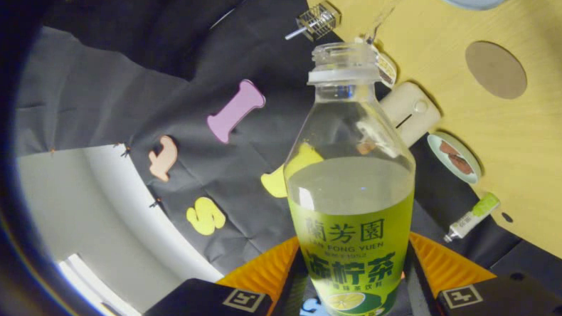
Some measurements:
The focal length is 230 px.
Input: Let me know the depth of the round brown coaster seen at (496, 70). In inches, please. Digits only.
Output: 7.2
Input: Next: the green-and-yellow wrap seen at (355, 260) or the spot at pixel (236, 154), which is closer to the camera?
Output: green-and-yellow wrap seen at (355, 260)
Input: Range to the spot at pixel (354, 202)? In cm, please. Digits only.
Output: 7.9
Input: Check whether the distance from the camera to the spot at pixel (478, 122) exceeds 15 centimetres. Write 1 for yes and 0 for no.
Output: 1
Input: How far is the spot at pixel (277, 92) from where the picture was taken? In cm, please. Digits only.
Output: 86.4
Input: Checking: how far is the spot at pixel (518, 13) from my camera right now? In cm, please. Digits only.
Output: 7.7
